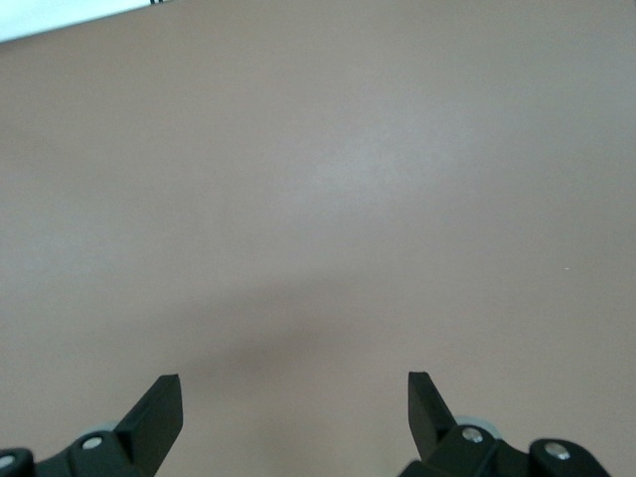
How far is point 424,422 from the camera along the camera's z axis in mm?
128

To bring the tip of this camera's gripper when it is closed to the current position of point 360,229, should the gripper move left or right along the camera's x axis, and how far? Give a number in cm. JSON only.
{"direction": "right", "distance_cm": 7.8}

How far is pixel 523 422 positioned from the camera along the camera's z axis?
0.651 m

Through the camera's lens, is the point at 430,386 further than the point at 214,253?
No

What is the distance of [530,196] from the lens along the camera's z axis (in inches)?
25.34

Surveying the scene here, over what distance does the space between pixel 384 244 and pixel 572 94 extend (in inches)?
15.87

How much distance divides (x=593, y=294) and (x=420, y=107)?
16.95 inches

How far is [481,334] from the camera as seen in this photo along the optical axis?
2.135ft

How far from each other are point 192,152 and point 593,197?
68.5 cm

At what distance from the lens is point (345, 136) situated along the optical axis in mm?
652

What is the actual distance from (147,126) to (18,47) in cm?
26.6

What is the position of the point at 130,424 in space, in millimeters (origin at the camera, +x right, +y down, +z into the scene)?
(-59, 57, 118)

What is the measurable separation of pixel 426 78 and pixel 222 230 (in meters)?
0.432

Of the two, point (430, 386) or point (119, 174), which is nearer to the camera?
point (430, 386)

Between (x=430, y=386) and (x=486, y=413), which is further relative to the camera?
(x=486, y=413)

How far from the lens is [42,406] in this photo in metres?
0.667

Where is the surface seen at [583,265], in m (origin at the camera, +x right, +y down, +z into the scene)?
(0.445, 0.044, 0.644)

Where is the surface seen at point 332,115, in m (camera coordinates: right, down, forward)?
(0.020, -0.211, 0.652)

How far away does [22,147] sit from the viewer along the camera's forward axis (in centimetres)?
66.6

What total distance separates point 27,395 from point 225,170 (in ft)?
1.720

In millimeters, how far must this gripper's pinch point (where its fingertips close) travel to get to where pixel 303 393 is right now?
539

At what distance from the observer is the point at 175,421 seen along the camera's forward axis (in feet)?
0.470

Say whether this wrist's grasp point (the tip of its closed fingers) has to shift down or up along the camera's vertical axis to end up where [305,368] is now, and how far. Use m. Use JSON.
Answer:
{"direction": "down", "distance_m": 0.161}

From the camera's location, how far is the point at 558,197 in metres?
0.642

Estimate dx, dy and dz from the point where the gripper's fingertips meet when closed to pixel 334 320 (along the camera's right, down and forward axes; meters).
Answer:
(0.034, 0.078, 0.494)
